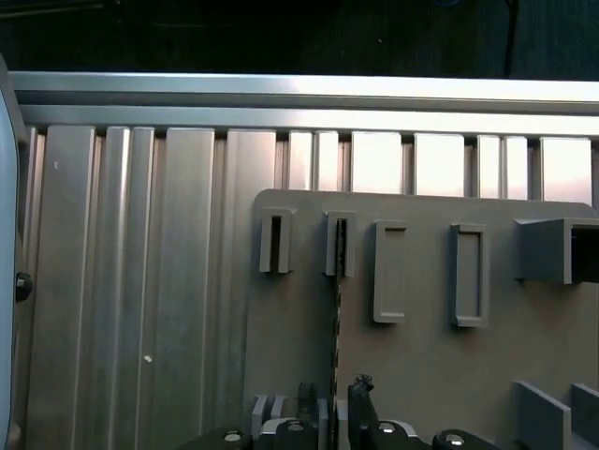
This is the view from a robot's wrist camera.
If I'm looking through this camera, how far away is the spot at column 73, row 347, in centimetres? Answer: 23.0 cm
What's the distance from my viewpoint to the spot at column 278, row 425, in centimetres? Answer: 12.0 cm
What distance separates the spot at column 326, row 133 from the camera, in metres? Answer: 0.232 m
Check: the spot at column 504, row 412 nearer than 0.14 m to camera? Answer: no
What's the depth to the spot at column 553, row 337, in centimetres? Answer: 22.0 cm
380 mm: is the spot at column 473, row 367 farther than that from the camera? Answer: no
